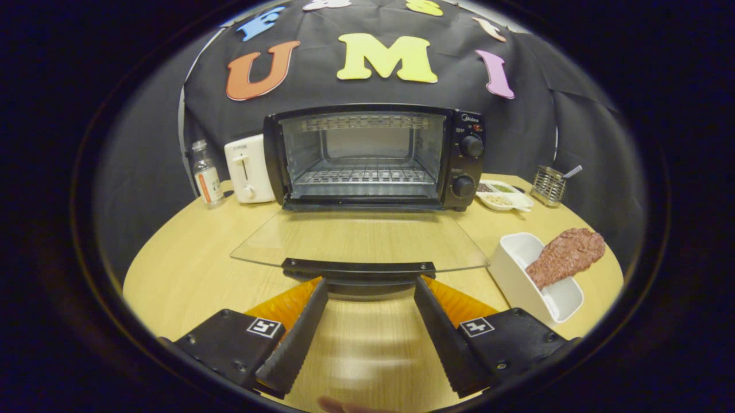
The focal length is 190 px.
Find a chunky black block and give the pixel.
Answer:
[517,338]

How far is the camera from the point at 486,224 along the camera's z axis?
279 millimetres

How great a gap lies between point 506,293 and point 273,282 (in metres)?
0.261

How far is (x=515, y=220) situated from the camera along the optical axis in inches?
11.18

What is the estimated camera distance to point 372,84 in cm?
47.6

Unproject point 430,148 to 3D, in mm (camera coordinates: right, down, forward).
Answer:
(105, -126, 308)

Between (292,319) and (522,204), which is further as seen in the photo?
(522,204)

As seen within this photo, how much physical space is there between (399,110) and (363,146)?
247mm

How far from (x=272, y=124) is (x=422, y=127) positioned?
25.8 cm

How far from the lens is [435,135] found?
10.69 inches

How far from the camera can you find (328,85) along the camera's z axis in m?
0.464

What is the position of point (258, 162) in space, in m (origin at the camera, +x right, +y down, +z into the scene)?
(-0.221, -0.103, 0.298)

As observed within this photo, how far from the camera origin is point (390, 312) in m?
0.148

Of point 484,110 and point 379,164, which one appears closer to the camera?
point 379,164

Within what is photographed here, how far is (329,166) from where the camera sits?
396 millimetres

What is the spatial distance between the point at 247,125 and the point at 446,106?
715mm

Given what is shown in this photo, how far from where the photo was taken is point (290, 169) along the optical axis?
0.284m

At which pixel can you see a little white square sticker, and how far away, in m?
[263,327], 0.058 m

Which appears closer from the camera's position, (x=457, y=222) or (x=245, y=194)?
(x=457, y=222)
